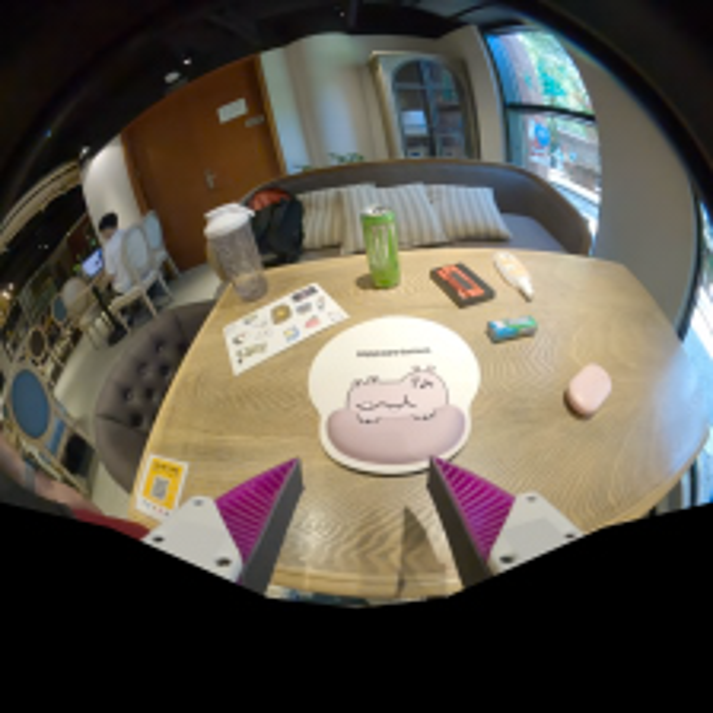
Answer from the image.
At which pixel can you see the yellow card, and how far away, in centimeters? (163, 482), 29 cm
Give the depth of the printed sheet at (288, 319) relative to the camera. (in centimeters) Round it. 49
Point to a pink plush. Can't see any pink plush.
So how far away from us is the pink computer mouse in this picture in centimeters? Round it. 26
